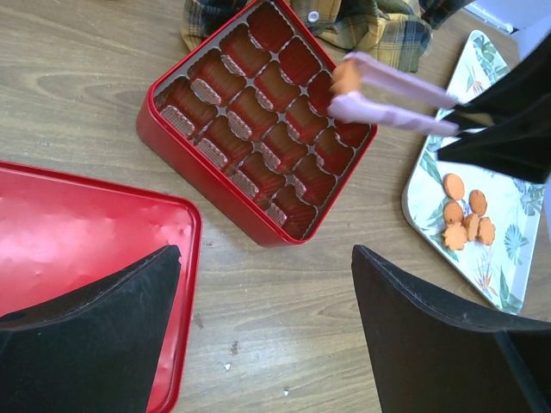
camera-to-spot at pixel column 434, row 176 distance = 19.5 inches
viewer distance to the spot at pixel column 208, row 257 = 12.4 inches
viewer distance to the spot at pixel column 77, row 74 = 11.2 inches
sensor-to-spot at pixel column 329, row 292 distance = 14.9 inches
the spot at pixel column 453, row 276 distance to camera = 19.4 inches
